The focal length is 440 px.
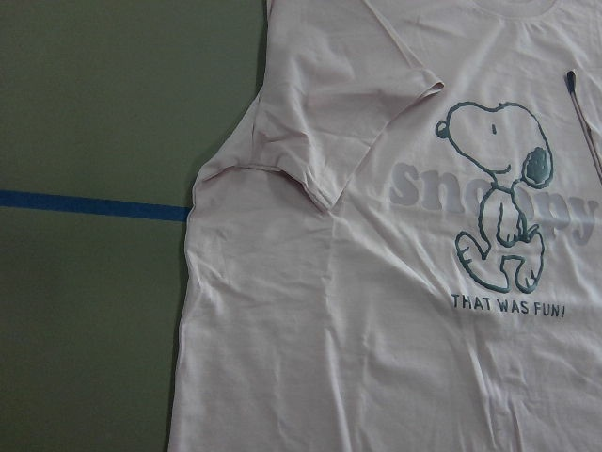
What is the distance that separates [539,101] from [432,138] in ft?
0.42

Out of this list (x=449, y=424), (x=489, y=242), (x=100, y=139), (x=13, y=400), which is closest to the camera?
(x=13, y=400)

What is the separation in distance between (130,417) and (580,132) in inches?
17.66

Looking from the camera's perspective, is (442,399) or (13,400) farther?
(442,399)

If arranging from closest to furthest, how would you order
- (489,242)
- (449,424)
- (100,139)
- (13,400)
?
(13,400), (100,139), (449,424), (489,242)

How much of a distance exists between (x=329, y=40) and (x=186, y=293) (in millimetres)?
229

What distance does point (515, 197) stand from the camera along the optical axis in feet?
1.24

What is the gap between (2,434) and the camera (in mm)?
243

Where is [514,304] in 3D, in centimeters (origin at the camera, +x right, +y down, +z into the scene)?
(17.1, 6.1, 35.2)

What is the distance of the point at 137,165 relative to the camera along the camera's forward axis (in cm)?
29.3

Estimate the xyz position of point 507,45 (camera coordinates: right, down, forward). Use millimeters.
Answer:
(193, -171, 409)

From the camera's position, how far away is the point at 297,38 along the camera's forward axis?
34.7cm

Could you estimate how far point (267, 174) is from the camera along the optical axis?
316mm

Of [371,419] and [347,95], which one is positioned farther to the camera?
[347,95]

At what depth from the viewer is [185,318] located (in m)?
0.28

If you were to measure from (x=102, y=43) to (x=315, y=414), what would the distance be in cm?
29.2

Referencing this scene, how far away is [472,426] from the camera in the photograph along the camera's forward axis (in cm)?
32.3

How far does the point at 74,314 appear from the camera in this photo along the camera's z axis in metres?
0.27

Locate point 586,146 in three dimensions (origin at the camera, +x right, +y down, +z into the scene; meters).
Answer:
(0.270, -0.078, 0.414)

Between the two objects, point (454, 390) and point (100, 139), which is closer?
point (100, 139)

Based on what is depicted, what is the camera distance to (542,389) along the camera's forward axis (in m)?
0.35

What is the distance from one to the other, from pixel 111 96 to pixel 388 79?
21.3 centimetres

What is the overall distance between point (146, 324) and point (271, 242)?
0.10m
